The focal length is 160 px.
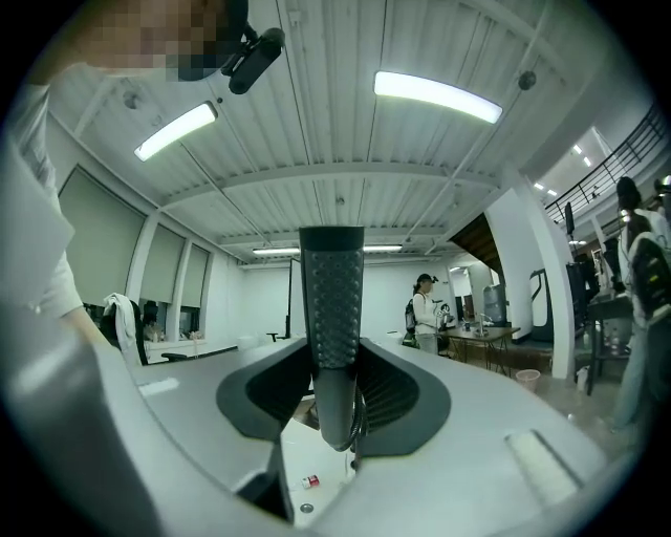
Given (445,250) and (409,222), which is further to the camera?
(445,250)

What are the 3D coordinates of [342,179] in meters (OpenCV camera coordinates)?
(0.092, -1.204, 2.134)

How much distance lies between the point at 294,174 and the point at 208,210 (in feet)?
6.595

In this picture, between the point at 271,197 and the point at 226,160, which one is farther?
the point at 271,197

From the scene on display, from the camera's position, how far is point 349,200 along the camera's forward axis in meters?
2.582

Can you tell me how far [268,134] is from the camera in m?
1.378

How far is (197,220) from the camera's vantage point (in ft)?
8.751

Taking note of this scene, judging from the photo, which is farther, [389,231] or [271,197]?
[389,231]

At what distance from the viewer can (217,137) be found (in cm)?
126.3

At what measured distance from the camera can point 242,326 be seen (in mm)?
4236

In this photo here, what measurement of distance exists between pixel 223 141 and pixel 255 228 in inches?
70.46

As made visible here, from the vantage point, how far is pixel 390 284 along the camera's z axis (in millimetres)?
4504

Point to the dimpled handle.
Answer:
(332,316)

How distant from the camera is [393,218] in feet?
10.163

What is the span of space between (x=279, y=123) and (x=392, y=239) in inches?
136.99

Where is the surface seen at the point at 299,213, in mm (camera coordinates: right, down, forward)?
(-688, -939, 2870)

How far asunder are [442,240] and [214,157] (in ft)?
15.660

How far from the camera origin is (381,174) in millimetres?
1763
